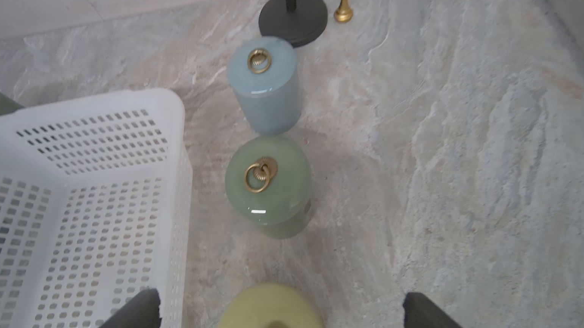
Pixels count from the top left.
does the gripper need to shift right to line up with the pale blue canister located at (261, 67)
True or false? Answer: False.
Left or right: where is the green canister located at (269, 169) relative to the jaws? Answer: Left.
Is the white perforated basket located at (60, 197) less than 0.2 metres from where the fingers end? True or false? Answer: False.
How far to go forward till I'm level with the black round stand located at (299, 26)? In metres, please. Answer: 0.384 metres.
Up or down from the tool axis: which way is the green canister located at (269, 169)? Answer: Down.
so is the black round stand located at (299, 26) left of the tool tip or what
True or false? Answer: False.
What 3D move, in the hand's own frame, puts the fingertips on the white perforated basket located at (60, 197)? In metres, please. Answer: Left: 0.308 metres, then down: 0.119 metres, then forward: 0.225 metres.
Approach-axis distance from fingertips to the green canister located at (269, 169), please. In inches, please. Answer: 5.0 inches.
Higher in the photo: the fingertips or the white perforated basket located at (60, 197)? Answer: The white perforated basket located at (60, 197).
